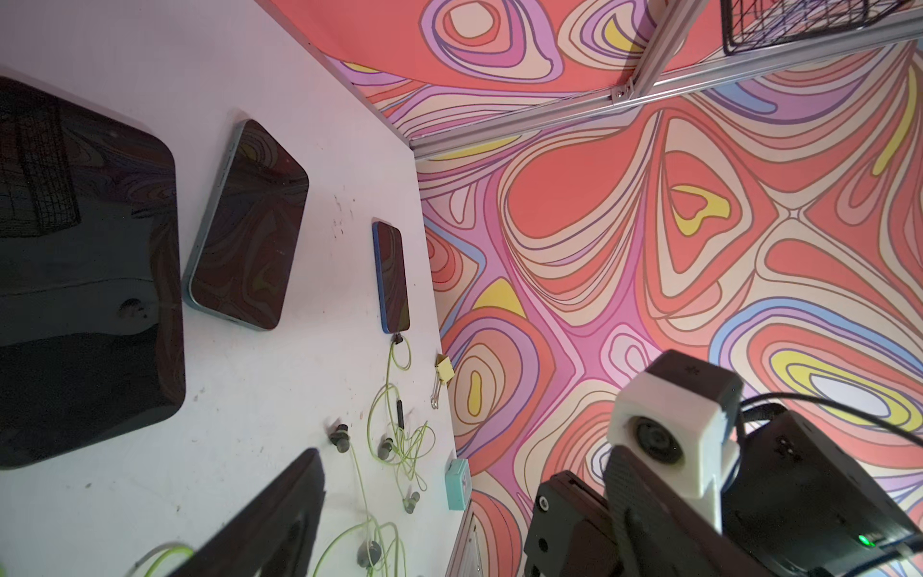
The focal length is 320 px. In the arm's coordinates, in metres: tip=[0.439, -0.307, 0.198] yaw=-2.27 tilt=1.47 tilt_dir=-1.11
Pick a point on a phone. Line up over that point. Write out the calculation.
Phone: at (242, 259)
Going straight down, the gripper lands at: (29, 492)
Offset right in the image ≈ 0.022 m
Offset up in the image ≈ 0.139 m
Image right, in the arm's axes = (cos(yaw), sin(yaw)) = (cos(-2.27), sin(-2.27)) = (-0.644, -0.765)
Image up, in the arm's axes = (-sin(yaw), cos(yaw)) = (0.765, -0.644)
Move = offset right × image right + offset up × image up = 0.022 × (-0.644, -0.765) + 0.139 × (0.765, -0.644) = (0.092, -0.106) m
Target = tip + move = (0.439, -0.307) + (0.092, -0.106) = (0.531, -0.413) m
Distance to move = √(0.092² + (-0.106)²) = 0.140 m
Lined up to begin with (within 0.02 m)? 0.140 ≥ 0.02, so no
